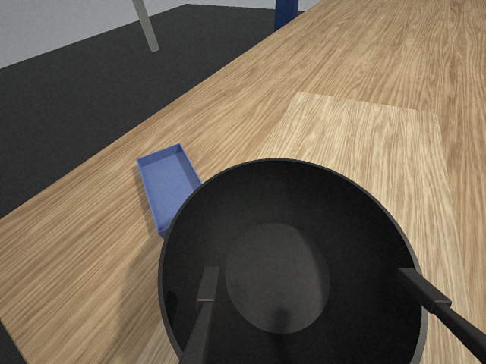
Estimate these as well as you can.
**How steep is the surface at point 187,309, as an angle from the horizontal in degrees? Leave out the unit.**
66

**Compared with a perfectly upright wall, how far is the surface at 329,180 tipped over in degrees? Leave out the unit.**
9

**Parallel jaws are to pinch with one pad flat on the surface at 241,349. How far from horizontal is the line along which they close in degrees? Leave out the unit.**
39

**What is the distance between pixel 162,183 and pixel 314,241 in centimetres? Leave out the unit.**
19

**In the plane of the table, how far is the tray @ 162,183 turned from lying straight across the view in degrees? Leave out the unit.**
61

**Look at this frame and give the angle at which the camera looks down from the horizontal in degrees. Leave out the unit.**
51

